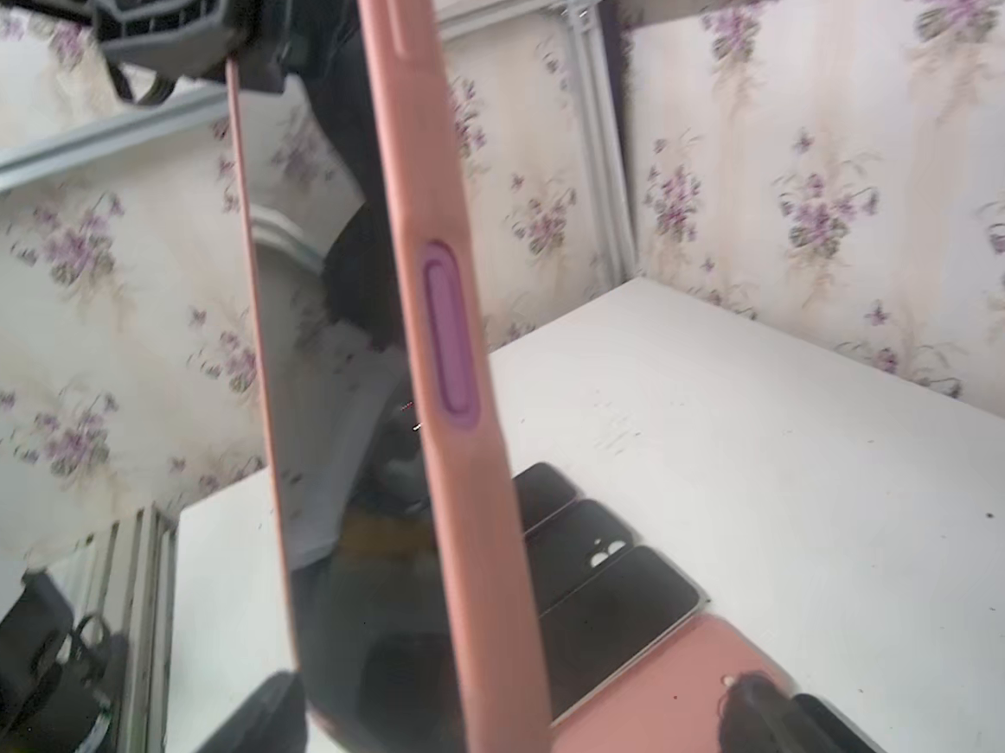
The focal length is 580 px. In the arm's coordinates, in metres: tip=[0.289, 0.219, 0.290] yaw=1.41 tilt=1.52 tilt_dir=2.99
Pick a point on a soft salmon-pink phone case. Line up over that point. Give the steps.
Soft salmon-pink phone case: at (476, 513)
Where the gripper would land: (502, 702)
Error right in the picture ≈ 0.008 m (as if seen from straight overhead; perspective puts the point's pixel left of the landing spot)
Error up in the picture ≈ -0.007 m (as if seen from straight overhead; perspective puts the point's pixel above the landing spot)
Picture right, in the arm's axes = (cos(yaw), sin(yaw)) = (cos(1.41), sin(1.41)) = (0.160, 0.987)
Picture up, in the arm's axes = (-sin(yaw), cos(yaw)) = (-0.987, 0.160)
Move = error right * picture right + error up * picture up = 0.008 * (0.160, 0.987) + (-0.007) * (-0.987, 0.160) = (0.008, 0.007) m
New position = tip + move = (0.289, 0.219) + (0.008, 0.007) = (0.297, 0.226) m
Distance to move = sqrt(0.008^2 + 0.007^2) = 0.011 m
Lined up already (within 0.02 m)? 0.011 < 0.02, so yes
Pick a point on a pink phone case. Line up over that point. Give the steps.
Pink phone case: at (638, 747)
Where the gripper would land: (502, 702)
Error right in the picture ≈ 0.011 m
Error up in the picture ≈ 0.145 m (as if seen from straight overhead; perspective puts the point's pixel below the landing spot)
Picture right, in the arm's axes = (cos(yaw), sin(yaw)) = (cos(1.41), sin(1.41)) = (0.160, 0.987)
Picture up, in the arm's axes = (-sin(yaw), cos(yaw)) = (-0.987, 0.160)
Move = error right * picture right + error up * picture up = 0.011 * (0.160, 0.987) + 0.145 * (-0.987, 0.160) = (-0.141, 0.034) m
New position = tip + move = (0.289, 0.219) + (-0.141, 0.034) = (0.148, 0.253) m
Distance to move = sqrt((-0.141)^2 + 0.034^2) = 0.145 m
Lined up already (within 0.02 m)? 0.145 >= 0.02, so no
